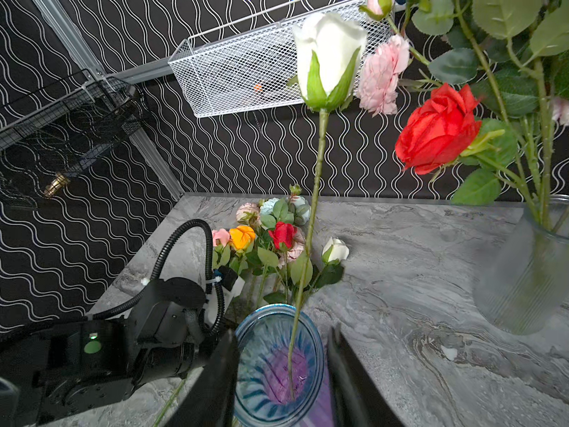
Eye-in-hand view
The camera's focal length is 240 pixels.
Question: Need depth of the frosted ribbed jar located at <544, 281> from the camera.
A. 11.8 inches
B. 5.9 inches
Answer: A

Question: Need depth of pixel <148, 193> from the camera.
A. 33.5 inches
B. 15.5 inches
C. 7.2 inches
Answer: A

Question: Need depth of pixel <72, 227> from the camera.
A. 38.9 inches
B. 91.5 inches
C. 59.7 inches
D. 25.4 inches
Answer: D

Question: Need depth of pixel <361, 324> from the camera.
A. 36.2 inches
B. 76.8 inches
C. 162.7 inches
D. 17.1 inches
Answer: D

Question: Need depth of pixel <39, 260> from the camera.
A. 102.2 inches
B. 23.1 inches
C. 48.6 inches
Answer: B

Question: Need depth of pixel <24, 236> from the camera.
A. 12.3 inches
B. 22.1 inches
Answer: B

